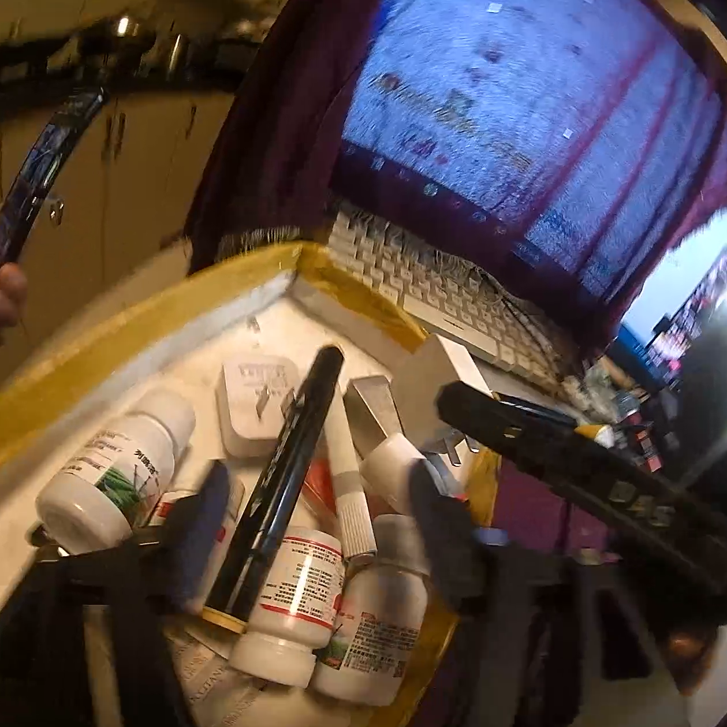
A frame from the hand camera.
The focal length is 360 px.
depth of the yellow-rimmed tray seen at (43, 378): 11 cm
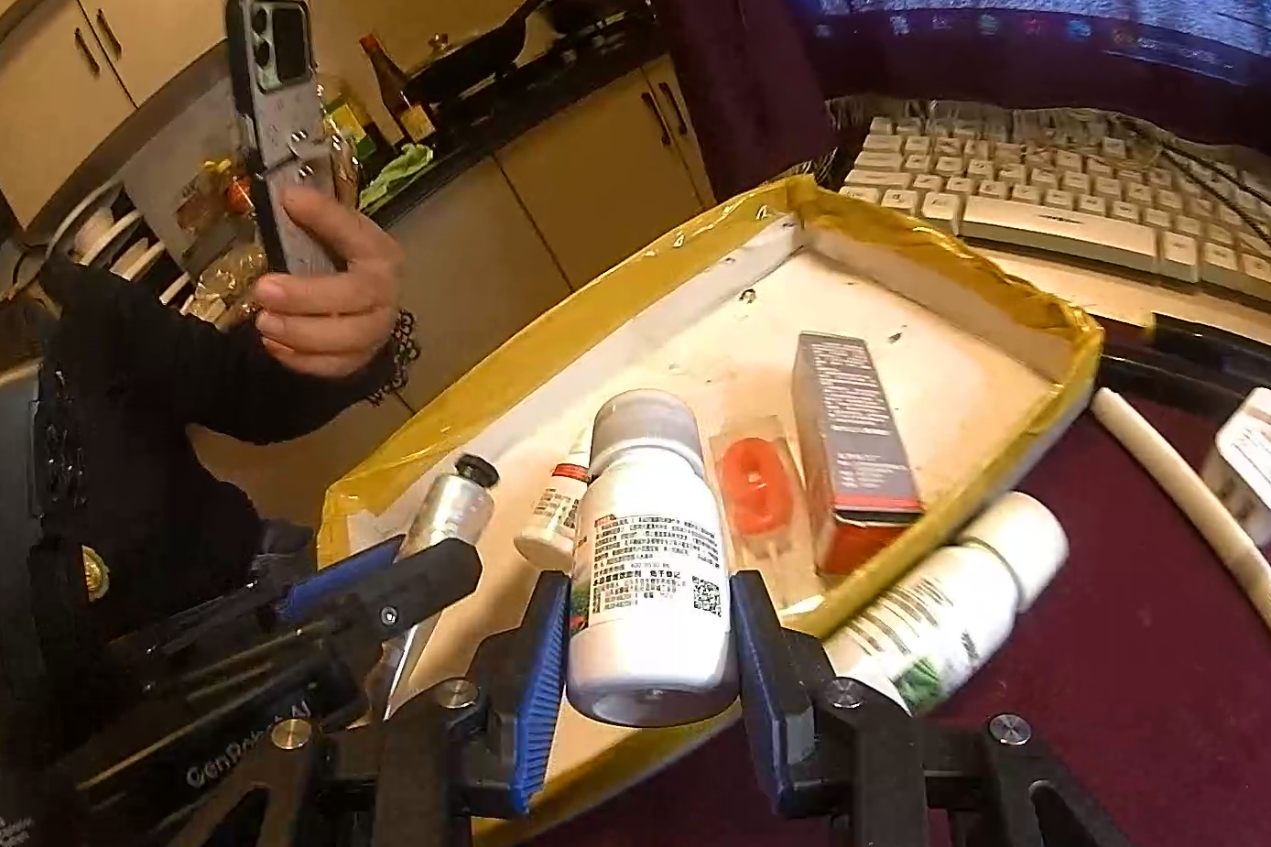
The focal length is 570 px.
depth of the white pill bottle seen at (650, 545): 11 cm
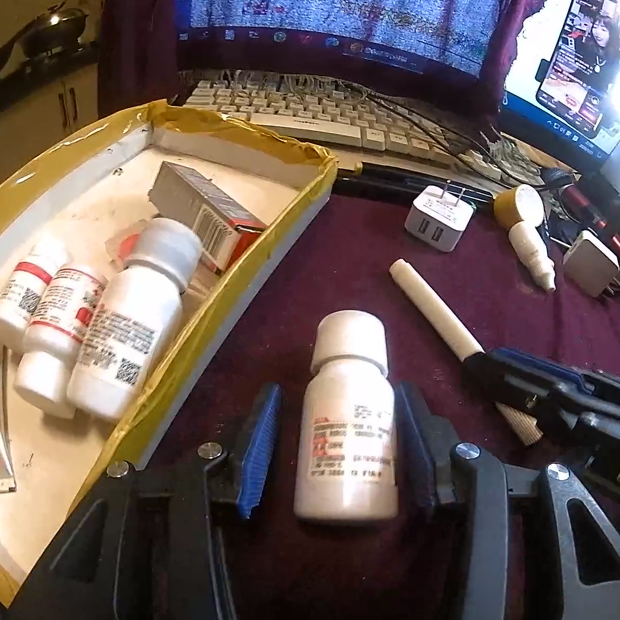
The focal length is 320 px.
depth of the bottle seen at (347, 425): 9 cm
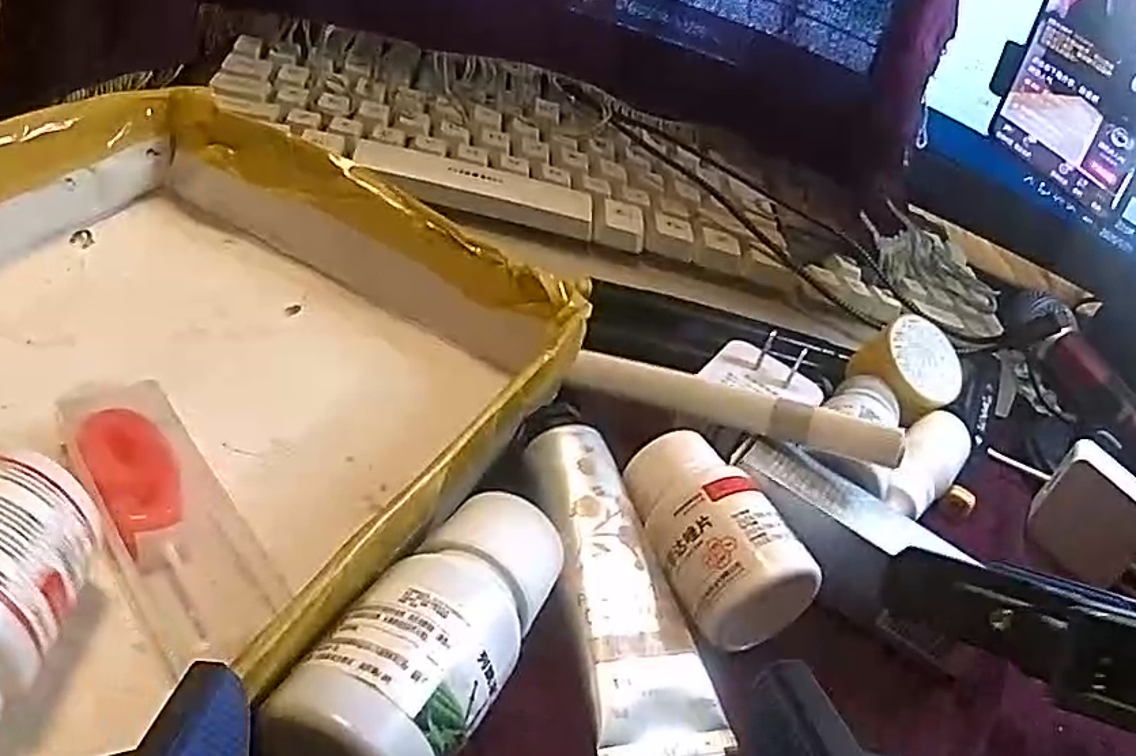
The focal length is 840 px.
depth of the flat tube seen at (623, 600): 20 cm
